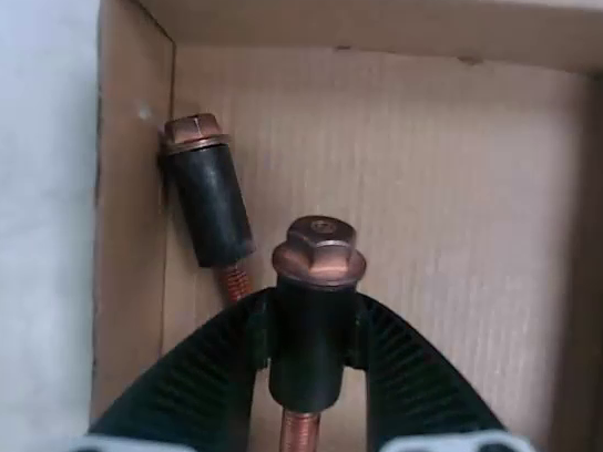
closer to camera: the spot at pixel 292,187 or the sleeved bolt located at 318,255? the sleeved bolt located at 318,255
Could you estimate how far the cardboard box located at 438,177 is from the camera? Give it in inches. 6.5 in
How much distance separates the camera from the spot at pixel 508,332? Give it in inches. 6.7 in
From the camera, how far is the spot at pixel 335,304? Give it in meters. 0.117 m
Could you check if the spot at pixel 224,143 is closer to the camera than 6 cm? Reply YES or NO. NO
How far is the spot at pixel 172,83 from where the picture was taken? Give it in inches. 6.3 in
